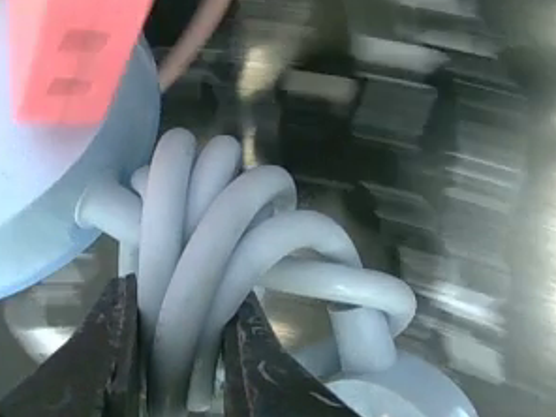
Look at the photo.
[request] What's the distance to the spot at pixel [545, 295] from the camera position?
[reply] 0.201 metres
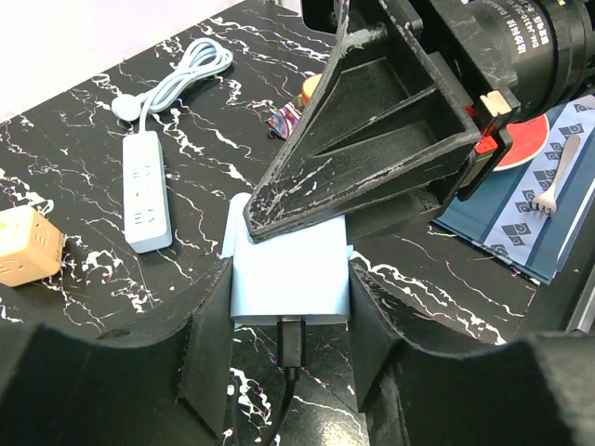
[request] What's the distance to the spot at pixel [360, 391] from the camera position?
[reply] 0.114 metres
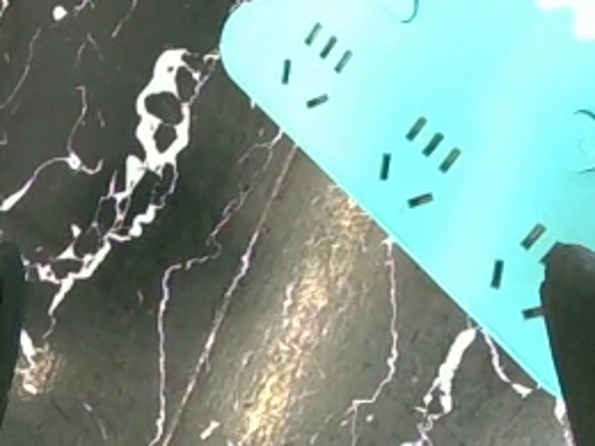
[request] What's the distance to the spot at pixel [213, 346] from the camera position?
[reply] 0.307 metres
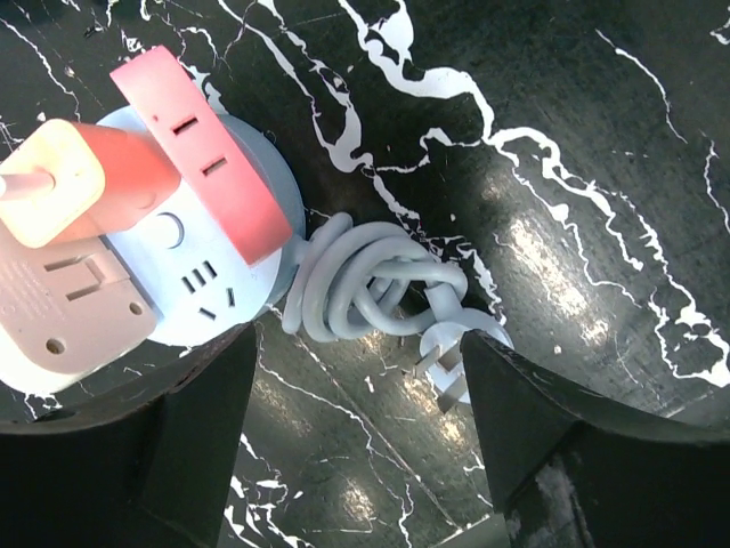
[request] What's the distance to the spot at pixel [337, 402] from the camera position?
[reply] 0.219 metres
